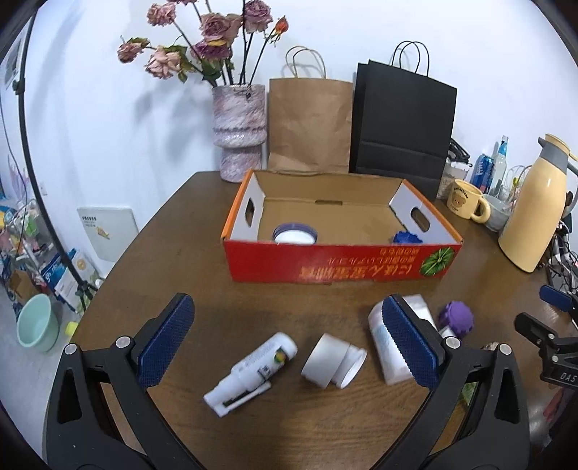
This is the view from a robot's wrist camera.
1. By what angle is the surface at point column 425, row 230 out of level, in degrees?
74
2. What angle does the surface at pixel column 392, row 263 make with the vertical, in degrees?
4
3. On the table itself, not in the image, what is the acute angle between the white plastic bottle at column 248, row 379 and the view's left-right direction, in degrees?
46
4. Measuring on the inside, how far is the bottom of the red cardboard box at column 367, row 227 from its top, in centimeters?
6.8
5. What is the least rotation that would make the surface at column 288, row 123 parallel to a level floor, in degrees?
83
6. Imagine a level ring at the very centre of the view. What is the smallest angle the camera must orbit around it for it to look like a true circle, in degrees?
54
